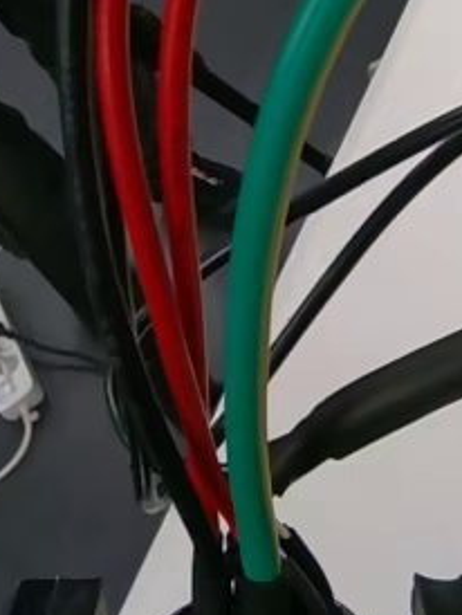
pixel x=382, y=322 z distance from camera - 41.5 centimeters
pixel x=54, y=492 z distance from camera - 110.7 centimeters
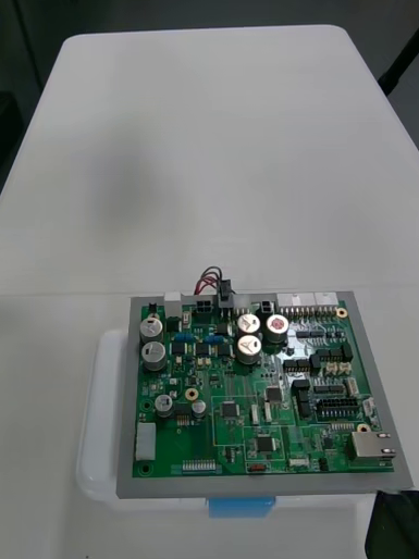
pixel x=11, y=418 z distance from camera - 43.1 centimeters
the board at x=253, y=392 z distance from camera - 31.6 centimeters
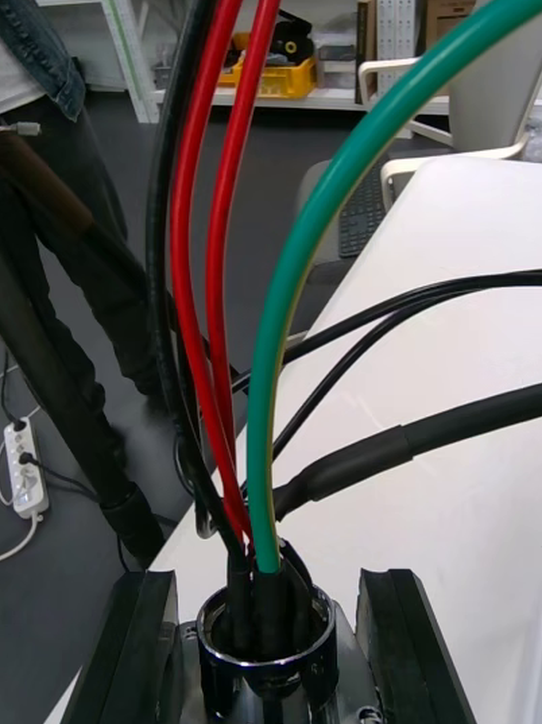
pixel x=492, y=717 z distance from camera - 29.6 centimeters
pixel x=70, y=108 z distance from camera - 72.9 centimeters
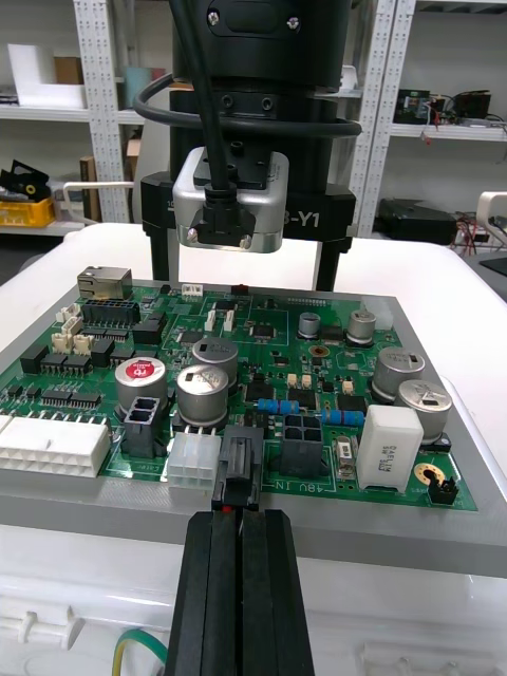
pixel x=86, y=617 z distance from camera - 14.1 centimeters
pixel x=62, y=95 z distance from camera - 219.7 centimeters
